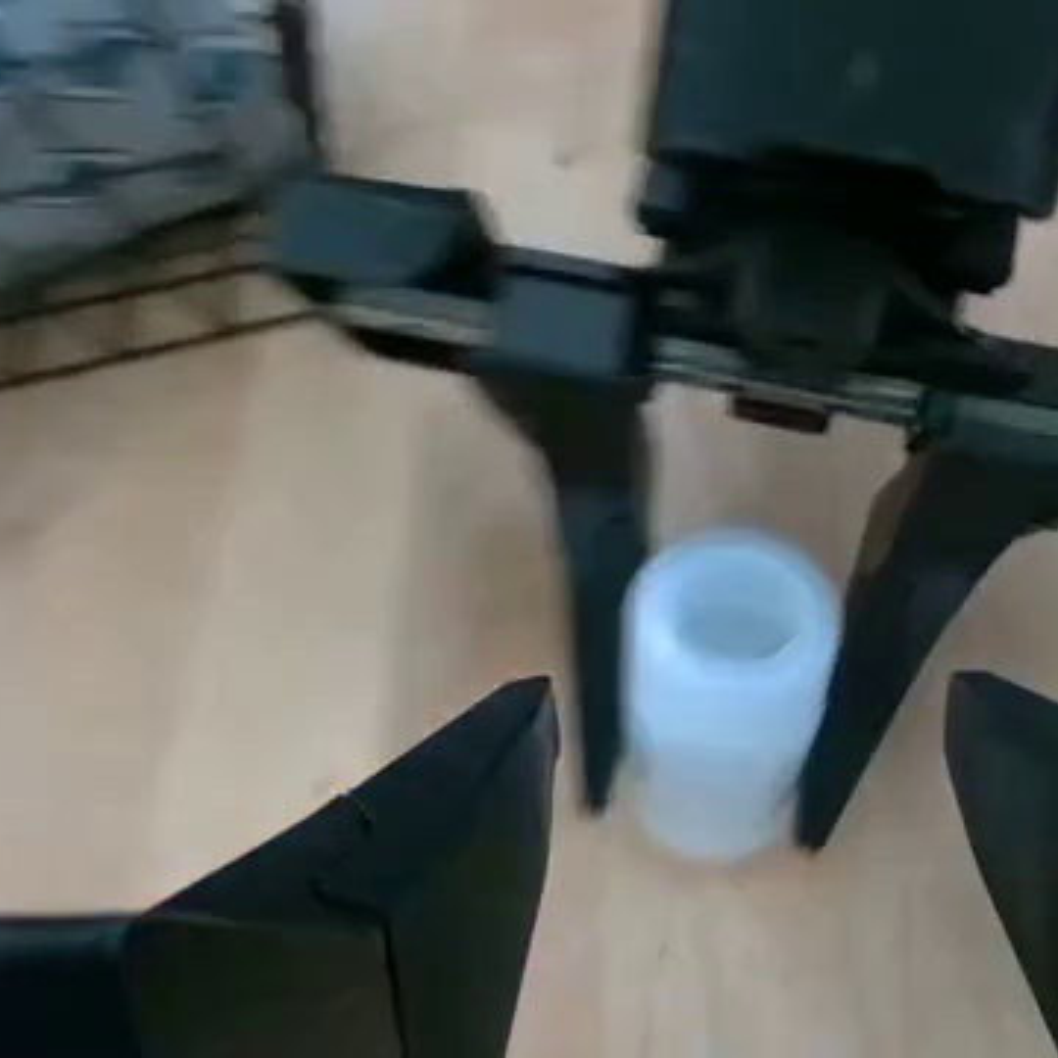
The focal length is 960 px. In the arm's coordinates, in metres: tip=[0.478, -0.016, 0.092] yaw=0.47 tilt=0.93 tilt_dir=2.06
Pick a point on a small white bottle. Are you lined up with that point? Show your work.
Small white bottle: at (727, 692)
Going straight down, the gripper lands at: (735, 886)
Offset right in the image ≈ -0.003 m
Offset up in the image ≈ 0.012 m
Image right, in the arm's axes = (cos(yaw), sin(yaw)) = (cos(0.47), sin(0.47)) = (0.892, 0.453)
Image up, in the arm's axes = (-sin(yaw), cos(yaw)) = (-0.453, 0.892)
Move = offset right * image right + offset up * image up = -0.003 * (0.892, 0.453) + 0.012 * (-0.453, 0.892) = (-0.008, 0.009) m
Goal = tip + move = (0.478, -0.016) + (-0.008, 0.009) = (0.470, -0.007) m
Distance to move = sqrt((-0.008)^2 + 0.009^2) = 0.012 m
Lined up (within 0.02 m)? 0.012 < 0.02, so yes
